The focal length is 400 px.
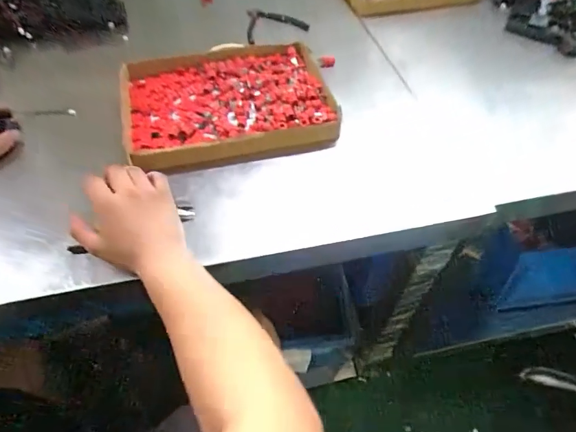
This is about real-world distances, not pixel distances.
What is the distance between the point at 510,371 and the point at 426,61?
2.738ft

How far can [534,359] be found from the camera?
3.492 ft

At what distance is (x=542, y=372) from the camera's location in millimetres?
1048

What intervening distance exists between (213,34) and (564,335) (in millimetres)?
1179

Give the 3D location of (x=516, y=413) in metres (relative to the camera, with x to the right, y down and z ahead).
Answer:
(0.591, 0.512, 1.047)

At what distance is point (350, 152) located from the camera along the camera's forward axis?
3.541 feet

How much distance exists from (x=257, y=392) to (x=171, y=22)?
1.012 m

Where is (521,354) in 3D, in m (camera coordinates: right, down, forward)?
(0.625, 0.372, 1.081)

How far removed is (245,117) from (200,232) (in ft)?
0.673

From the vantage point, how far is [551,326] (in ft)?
3.489

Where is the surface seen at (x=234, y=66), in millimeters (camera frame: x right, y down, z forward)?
(-90, -251, 678)

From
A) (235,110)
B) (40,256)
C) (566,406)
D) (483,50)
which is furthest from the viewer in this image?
(566,406)

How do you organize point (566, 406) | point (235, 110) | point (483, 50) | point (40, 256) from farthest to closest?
point (566, 406)
point (483, 50)
point (235, 110)
point (40, 256)

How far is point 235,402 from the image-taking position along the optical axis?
0.996ft

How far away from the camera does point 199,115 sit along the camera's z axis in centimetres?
63.6

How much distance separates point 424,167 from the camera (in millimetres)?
1085

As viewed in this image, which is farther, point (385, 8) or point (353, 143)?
point (353, 143)

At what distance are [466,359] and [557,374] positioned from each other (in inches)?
8.40

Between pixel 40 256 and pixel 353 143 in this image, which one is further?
pixel 353 143

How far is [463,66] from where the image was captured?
0.918 m

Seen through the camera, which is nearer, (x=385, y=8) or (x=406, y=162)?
(x=385, y=8)

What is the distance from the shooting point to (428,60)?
931 millimetres

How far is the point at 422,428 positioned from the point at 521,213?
797mm
